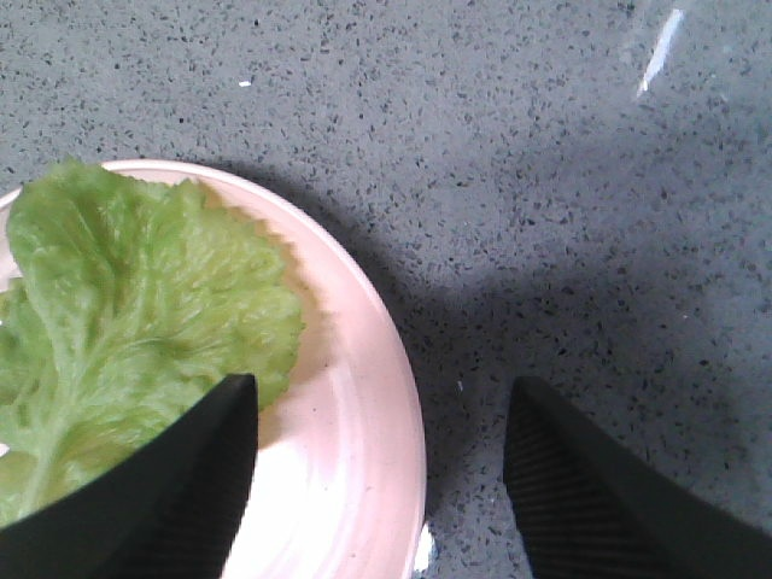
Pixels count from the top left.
### Move the jaws to point at the pink plate at (339, 487): how far each way? Reply in plain English.
0.6 inches to the left and 2.6 inches down in the tool frame.

### How far back from the lens is the pink plate at (339, 487)? Tell me briefly.
Approximately 7.7 inches.

